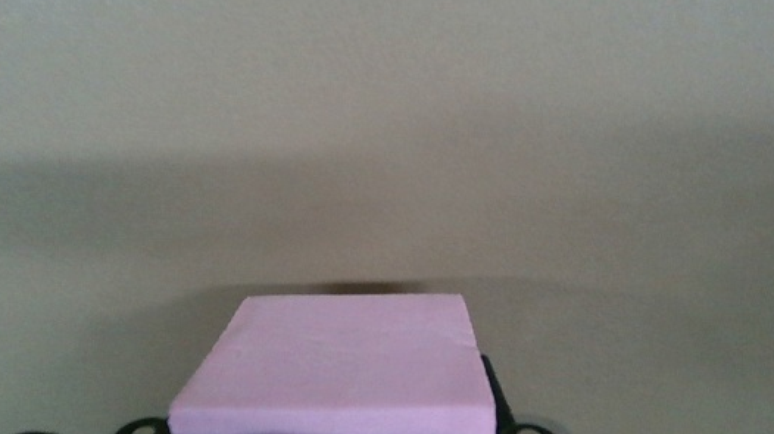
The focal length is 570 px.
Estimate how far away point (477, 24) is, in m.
0.167
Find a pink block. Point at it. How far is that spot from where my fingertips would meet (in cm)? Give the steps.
Where the fingertips would meet: pixel (352, 396), depth ≈ 16.4 cm
Pink block: pixel (333, 411), depth ≈ 10.7 cm
Ahead = object depth - fingertip depth = 10.7 - 16.4 = -5.7 cm
Right of the fingertips ≈ 0.0 cm
Down from the fingertips ≈ -1.9 cm
Total distance = √(ahead² + right² + down²) = √((-5.7)² + 0.0² + (-1.9)²) = 6.0 cm
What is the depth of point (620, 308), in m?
0.191
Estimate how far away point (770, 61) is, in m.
0.171
